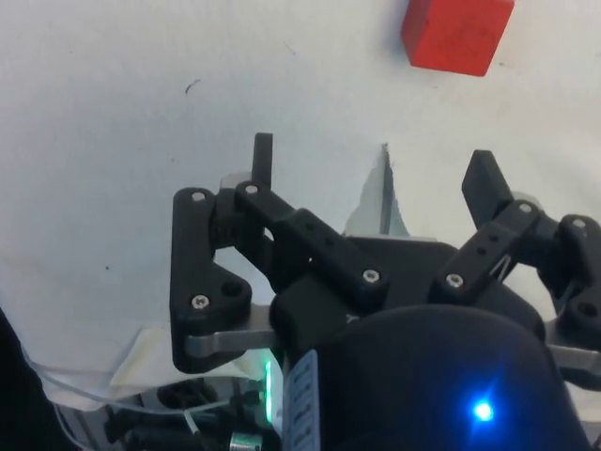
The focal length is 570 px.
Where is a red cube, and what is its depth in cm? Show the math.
Location: (459, 30)
Endpoints: (401, 38), (500, 38)
Apparent size = 500 - 401 = 99 px
True size: about 6.5 cm
Distance = focal length * true size / apparent size = 570 * 6.5 / 99 = 37.4 cm
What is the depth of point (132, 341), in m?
0.617
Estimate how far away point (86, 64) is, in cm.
40.9
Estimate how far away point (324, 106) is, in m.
0.434
